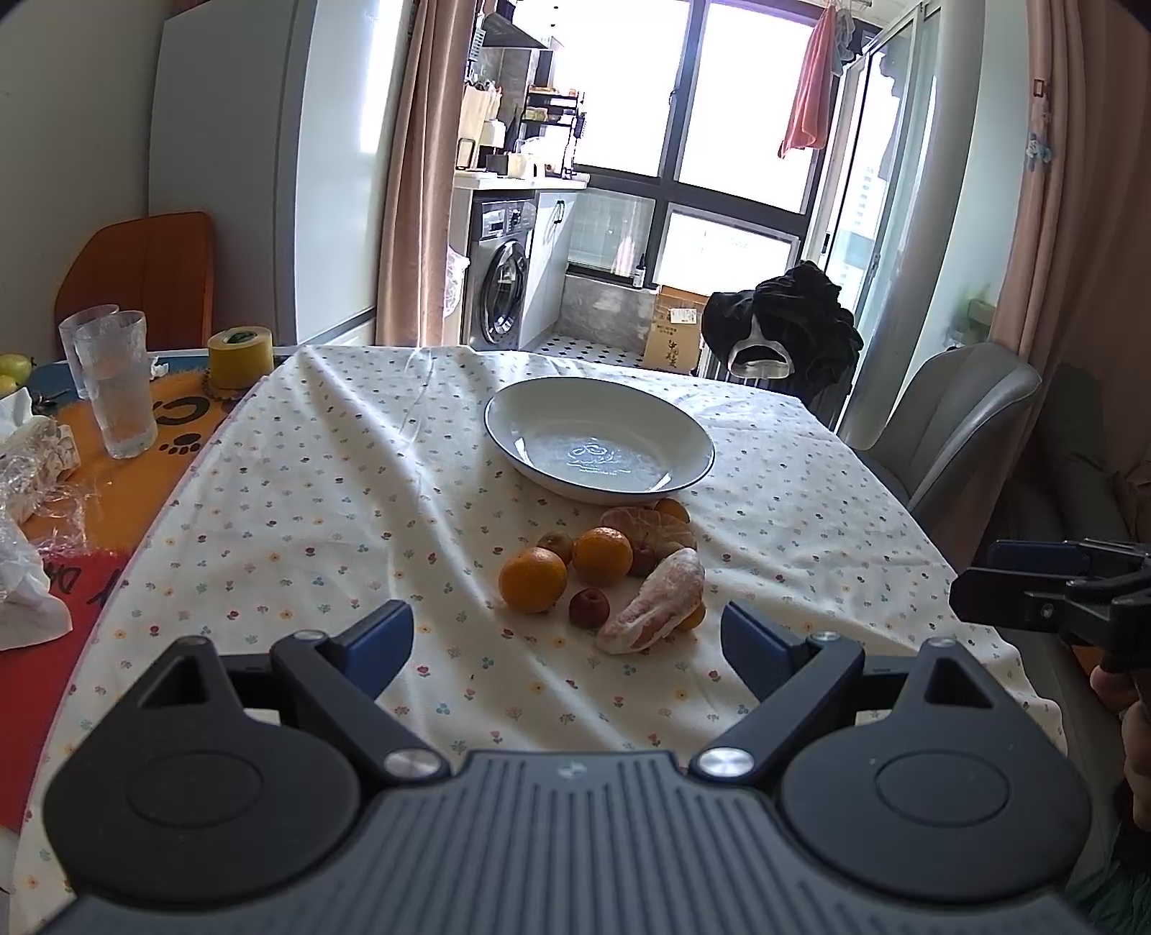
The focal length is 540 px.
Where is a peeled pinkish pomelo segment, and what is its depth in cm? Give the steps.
Pixel: (654, 600)
Edges: (610, 654), (701, 563)
Apparent size = √((701 − 610)² + (654 − 563)²) = 129 px
Real size ≈ 7.9 cm
Distance from the camera = focal length × real size ÷ apparent size = 540 × 7.9 ÷ 129 = 33.1 cm
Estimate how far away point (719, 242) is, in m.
2.713
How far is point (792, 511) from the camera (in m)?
0.479
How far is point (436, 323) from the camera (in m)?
1.460
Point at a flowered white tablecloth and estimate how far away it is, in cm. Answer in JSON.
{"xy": [302, 503], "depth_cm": 37.3}
